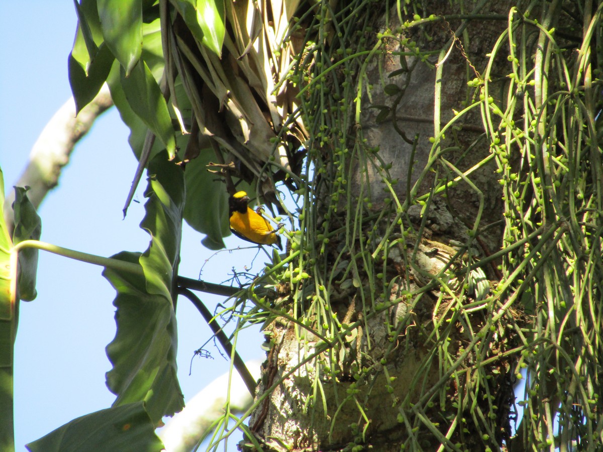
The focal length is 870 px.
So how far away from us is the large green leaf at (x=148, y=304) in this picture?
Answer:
Approximately 1.2 m
